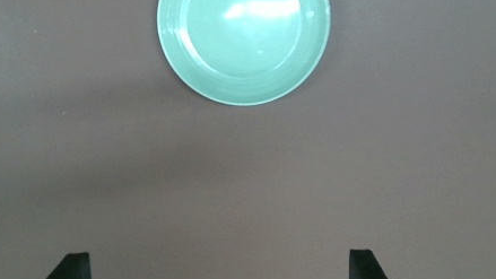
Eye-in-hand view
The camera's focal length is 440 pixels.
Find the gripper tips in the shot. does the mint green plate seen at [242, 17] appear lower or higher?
The mint green plate seen at [242, 17] is higher in the shot.

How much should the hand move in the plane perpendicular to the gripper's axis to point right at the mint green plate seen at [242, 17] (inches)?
I'd say 0.2 in to the right and 4.5 in up.

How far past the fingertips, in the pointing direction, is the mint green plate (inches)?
That'd be 14.6 in.

